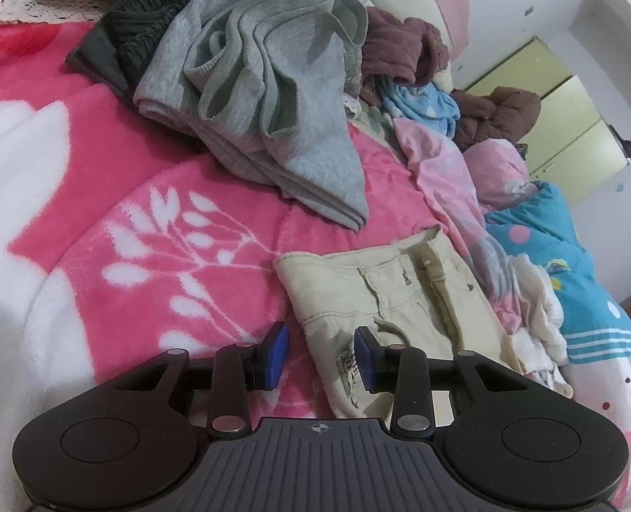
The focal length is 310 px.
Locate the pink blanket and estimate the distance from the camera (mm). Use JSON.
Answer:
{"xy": [123, 186], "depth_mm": 125}

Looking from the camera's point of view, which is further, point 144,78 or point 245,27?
point 245,27

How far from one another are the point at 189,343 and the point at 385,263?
194 millimetres

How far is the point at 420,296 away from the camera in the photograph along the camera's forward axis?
29.9 centimetres

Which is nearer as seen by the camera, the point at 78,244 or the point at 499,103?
the point at 78,244

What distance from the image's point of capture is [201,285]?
0.439ft

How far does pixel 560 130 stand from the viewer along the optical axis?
139.8 cm

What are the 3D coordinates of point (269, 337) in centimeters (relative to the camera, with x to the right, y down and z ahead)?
(-1.8, 3.1, 11.7)

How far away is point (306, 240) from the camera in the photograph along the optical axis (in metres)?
0.220

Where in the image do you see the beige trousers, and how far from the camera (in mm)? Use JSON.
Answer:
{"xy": [387, 302], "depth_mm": 232}

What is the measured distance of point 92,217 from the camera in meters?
0.105

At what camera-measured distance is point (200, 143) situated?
0.182 metres

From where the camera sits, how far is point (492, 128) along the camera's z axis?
784mm

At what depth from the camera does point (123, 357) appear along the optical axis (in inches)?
3.58

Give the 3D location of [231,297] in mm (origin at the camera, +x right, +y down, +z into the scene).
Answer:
(-39, 19, 143)

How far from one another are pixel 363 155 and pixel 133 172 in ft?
1.144

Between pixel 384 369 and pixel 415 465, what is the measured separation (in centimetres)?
4.9

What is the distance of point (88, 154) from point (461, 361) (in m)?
0.176

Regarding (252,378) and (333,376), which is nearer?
(252,378)
